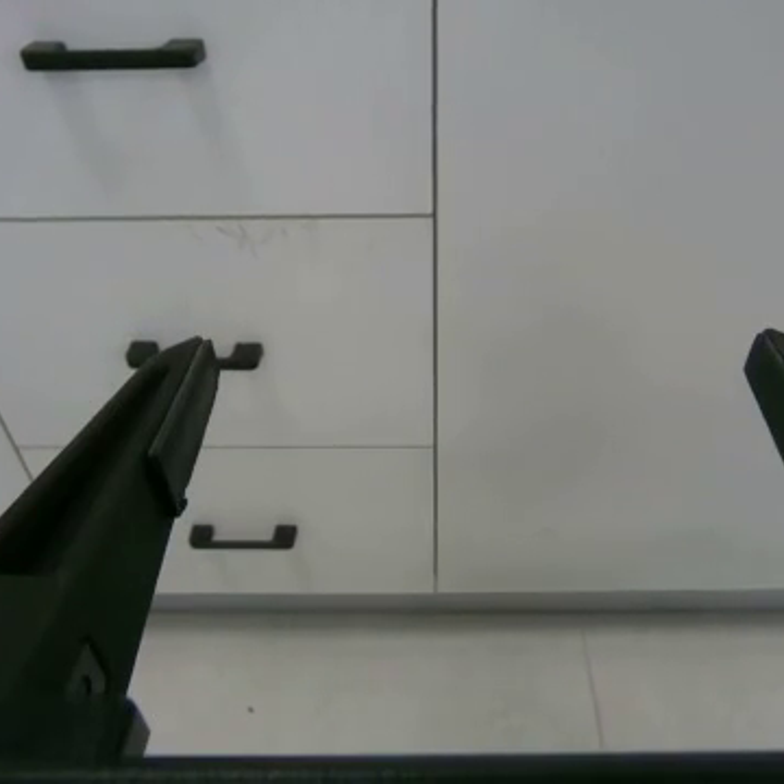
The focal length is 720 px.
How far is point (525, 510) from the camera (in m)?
0.679
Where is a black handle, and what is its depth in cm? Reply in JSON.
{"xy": [49, 55], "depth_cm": 41.3}
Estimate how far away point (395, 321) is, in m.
0.548
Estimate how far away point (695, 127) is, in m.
0.456
